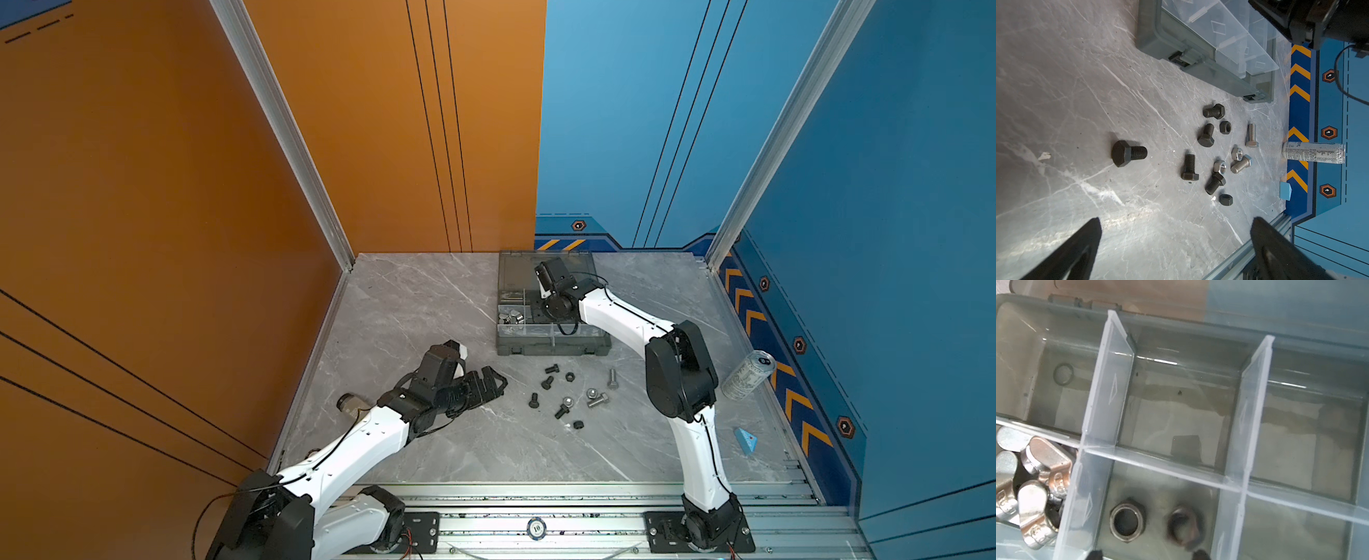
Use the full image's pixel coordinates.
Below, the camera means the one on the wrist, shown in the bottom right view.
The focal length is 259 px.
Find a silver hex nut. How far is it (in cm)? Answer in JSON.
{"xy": [1126, 522], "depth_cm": 16.1}
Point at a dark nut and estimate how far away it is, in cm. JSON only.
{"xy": [1185, 526], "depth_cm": 16.0}
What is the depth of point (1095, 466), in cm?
14.0
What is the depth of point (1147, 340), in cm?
15.4
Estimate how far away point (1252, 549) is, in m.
0.153
